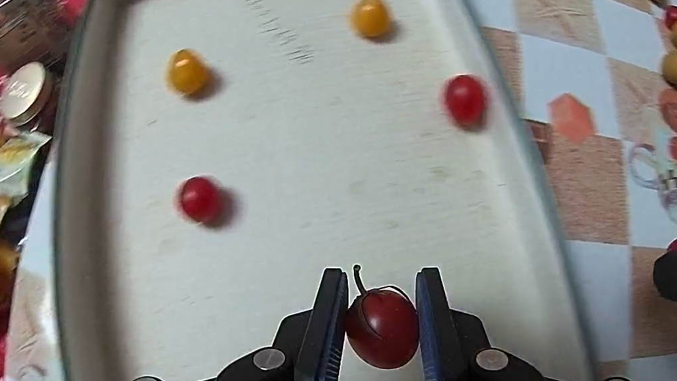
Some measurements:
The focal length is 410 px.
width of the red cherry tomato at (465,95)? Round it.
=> 2 centimetres
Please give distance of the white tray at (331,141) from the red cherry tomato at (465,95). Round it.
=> 7 centimetres
